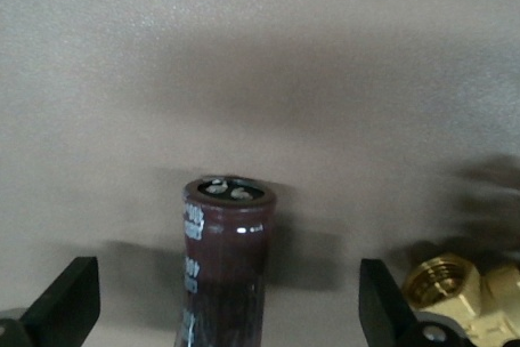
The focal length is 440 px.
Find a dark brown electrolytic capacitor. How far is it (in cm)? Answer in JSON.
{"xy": [226, 283], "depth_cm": 13.1}
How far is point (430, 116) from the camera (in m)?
0.151
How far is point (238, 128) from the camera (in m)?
0.153
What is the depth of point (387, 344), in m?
0.117
